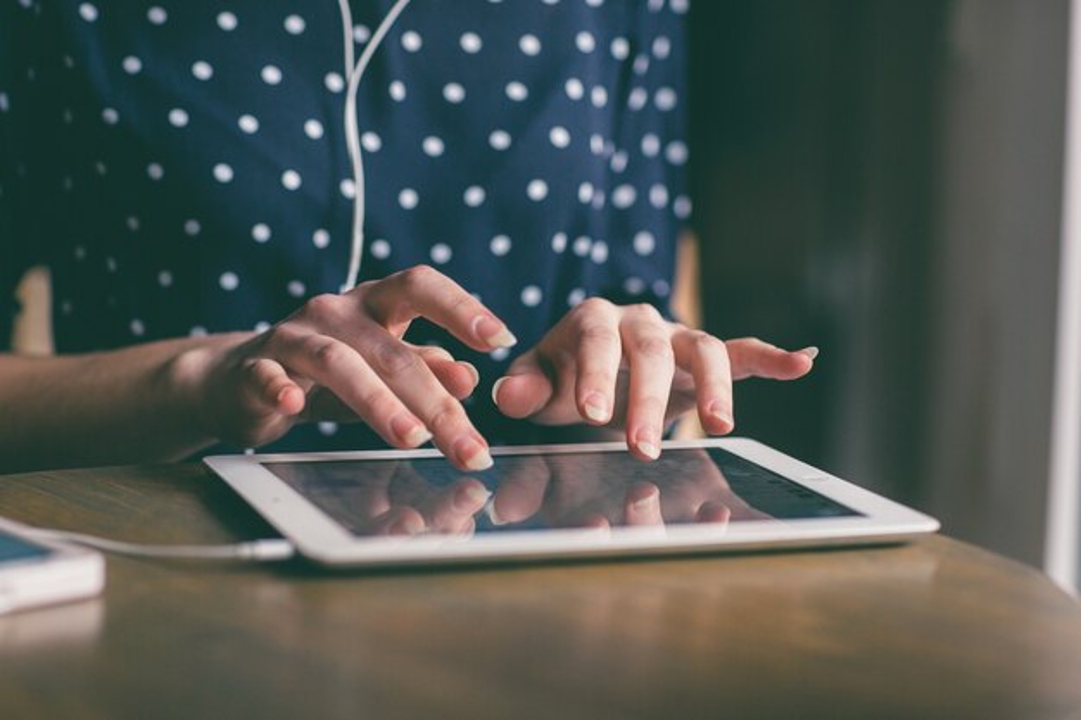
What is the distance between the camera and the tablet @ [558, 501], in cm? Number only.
75.5
